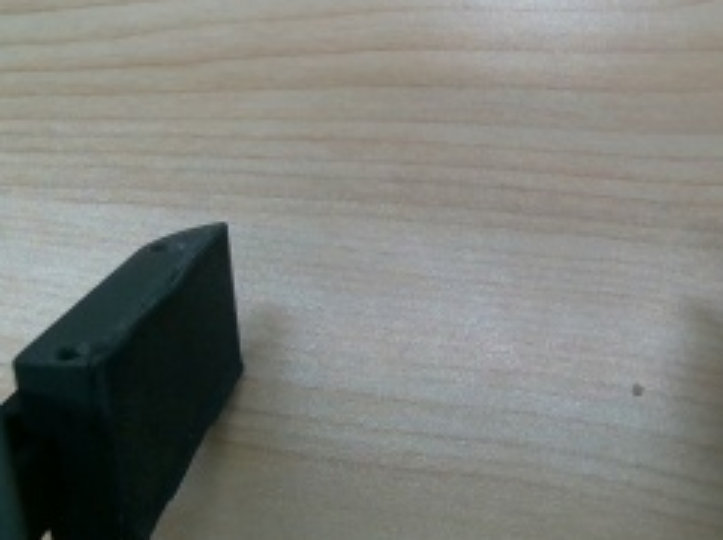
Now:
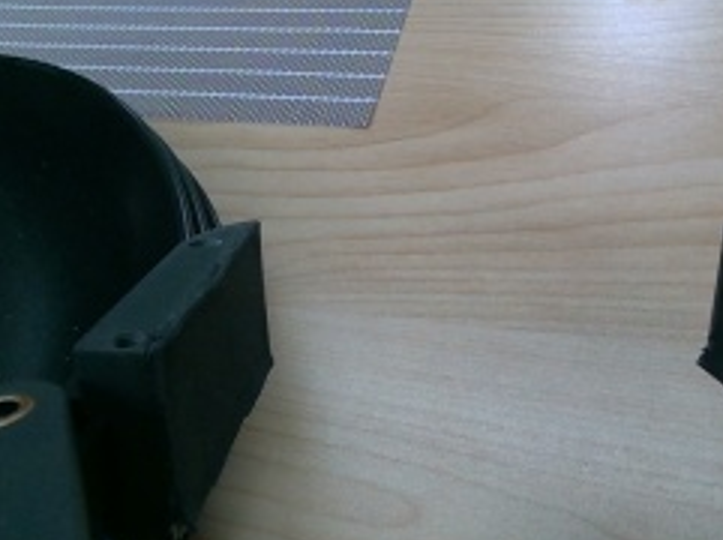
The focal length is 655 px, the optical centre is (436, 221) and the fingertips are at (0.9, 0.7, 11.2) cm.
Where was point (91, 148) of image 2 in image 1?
out of view
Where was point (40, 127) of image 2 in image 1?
out of view
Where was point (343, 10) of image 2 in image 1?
out of view
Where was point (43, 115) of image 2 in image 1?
out of view
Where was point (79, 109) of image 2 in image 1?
out of view
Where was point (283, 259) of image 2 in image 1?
out of view
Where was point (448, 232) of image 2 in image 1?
[25, 68]
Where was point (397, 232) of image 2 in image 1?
out of view
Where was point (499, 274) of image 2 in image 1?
[78, 126]
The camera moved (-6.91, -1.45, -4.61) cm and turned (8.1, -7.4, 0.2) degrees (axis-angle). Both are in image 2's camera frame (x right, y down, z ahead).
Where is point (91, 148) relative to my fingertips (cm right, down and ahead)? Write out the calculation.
In image 1: out of view, so can't triangulate
Depth: about 18.8 cm
Right of the camera = (x - centre x) * depth / focal length = (91 - 436) * 18.8 / 655 = -9.9 cm
Down from the camera = (y - centre y) * depth / focal length = (148 - 221) * 18.8 / 655 = -2.1 cm
Offset = (right, down, depth) - fingertips = (-9.9, -2.1, 18.8) - (0.9, 0.7, 11.2) = (-10.8, -2.8, 7.6) cm
Between the fingers? no
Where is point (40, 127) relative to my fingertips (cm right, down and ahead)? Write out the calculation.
In image 1: out of view, so can't triangulate
Depth: about 19.5 cm
Right of the camera = (x - centre x) * depth / focal length = (40 - 436) * 19.5 / 655 = -11.8 cm
Down from the camera = (y - centre y) * depth / focal length = (127 - 221) * 19.5 / 655 = -2.8 cm
Offset = (right, down, depth) - fingertips = (-11.8, -2.8, 19.5) - (0.9, 0.7, 11.2) = (-12.7, -3.5, 8.3) cm
Between the fingers? no
